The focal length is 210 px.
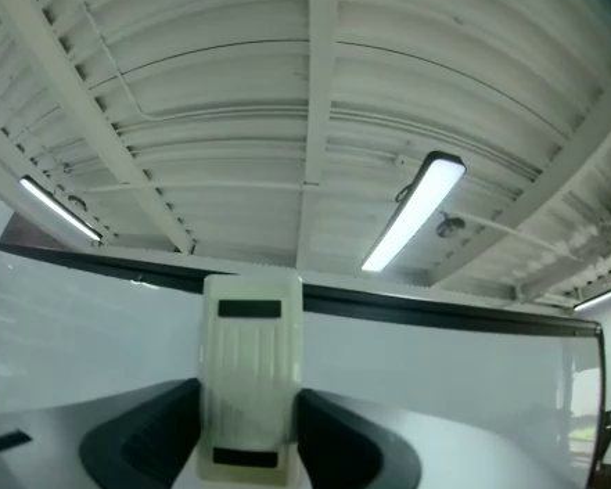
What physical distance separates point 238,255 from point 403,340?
267.4 centimetres

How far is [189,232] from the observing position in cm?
244.8

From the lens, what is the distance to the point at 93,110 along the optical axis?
911mm

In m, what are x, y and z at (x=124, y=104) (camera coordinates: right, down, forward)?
(-1.161, -1.048, 0.998)

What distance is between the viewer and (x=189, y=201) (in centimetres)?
193.7

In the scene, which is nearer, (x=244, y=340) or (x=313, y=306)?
(x=244, y=340)

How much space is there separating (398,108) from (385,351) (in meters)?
1.41

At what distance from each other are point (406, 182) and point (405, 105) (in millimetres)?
599

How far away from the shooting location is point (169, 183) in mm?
1617

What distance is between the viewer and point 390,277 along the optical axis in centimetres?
274.4

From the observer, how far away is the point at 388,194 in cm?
172.8

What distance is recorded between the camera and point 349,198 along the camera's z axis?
5.946 ft

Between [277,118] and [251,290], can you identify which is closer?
[251,290]

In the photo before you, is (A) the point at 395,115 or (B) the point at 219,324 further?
(A) the point at 395,115

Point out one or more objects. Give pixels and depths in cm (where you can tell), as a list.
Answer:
- whiteboard [473,353]
- eraser [252,377]: 8.7 cm

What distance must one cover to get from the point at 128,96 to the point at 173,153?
54.9 centimetres

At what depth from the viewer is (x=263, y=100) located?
3.736ft

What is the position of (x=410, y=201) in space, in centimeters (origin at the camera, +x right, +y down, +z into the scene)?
(57.9, -23.9, 115.9)
